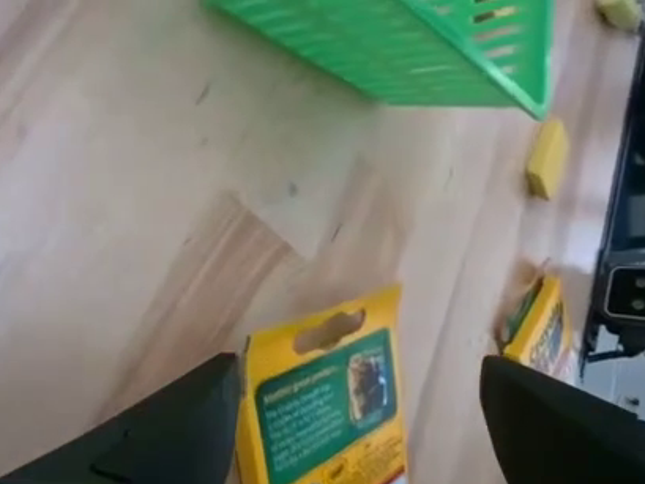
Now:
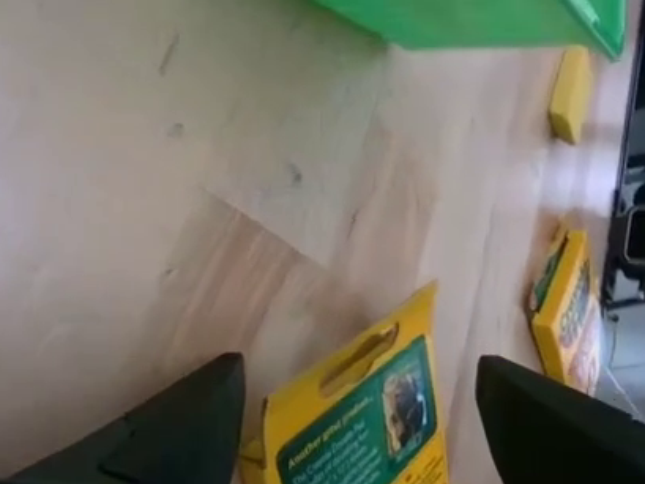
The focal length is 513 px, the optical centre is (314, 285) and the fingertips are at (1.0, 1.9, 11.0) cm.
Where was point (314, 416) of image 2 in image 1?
[288, 367]
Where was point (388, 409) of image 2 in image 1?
[352, 381]
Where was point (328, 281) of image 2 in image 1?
[311, 274]
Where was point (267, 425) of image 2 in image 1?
[249, 359]
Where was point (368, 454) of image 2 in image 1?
[331, 413]
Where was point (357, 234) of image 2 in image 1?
[338, 242]
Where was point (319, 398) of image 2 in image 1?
[292, 352]
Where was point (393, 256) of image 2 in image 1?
[368, 266]
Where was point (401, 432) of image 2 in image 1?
[362, 404]
